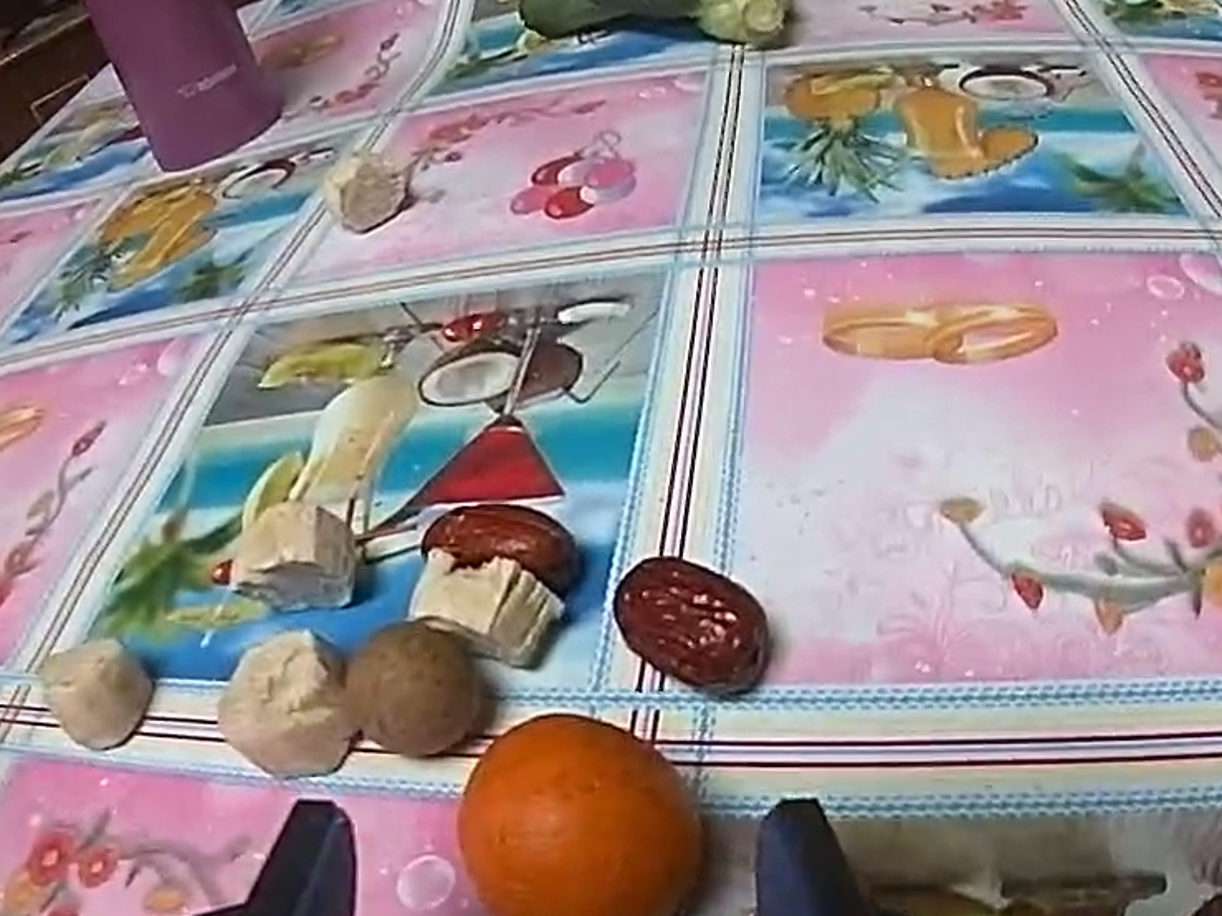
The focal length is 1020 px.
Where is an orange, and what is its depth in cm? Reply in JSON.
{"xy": [576, 824], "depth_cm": 12.5}
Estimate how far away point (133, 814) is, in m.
0.178
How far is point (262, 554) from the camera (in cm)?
18.8
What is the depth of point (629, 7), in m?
0.376
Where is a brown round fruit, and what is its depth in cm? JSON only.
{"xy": [410, 688], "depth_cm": 15.9}
